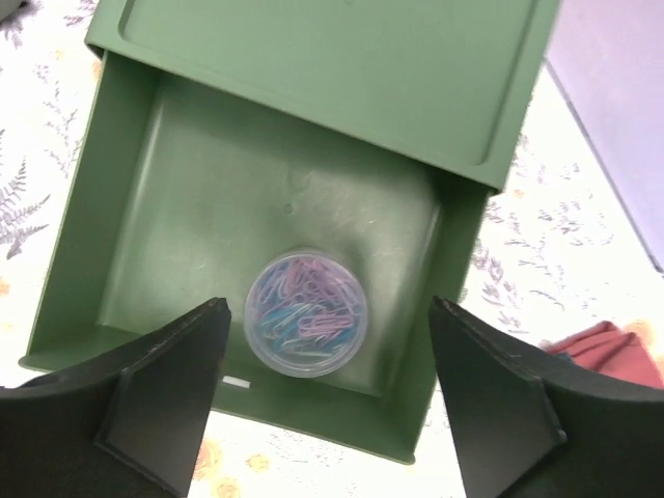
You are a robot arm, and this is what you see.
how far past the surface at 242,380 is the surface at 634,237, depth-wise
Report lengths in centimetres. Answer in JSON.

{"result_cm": 20.2}

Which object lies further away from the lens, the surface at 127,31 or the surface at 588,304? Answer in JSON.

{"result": "surface at 588,304"}

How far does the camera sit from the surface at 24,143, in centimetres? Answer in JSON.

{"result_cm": 37.0}

